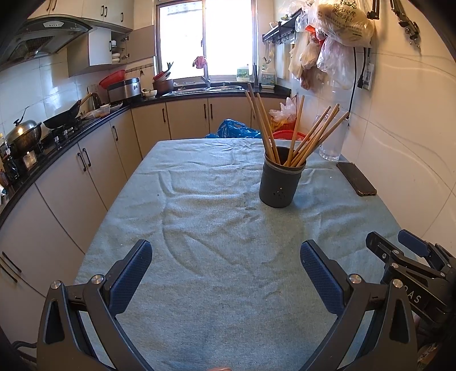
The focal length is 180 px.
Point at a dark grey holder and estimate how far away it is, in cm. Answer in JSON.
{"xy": [281, 181], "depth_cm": 30.4}
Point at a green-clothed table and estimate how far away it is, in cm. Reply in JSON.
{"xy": [217, 228], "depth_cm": 30.5}
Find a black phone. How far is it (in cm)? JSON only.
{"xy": [356, 178], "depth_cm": 41.5}
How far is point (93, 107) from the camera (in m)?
1.19
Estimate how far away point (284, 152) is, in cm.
34.0
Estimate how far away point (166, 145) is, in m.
0.59
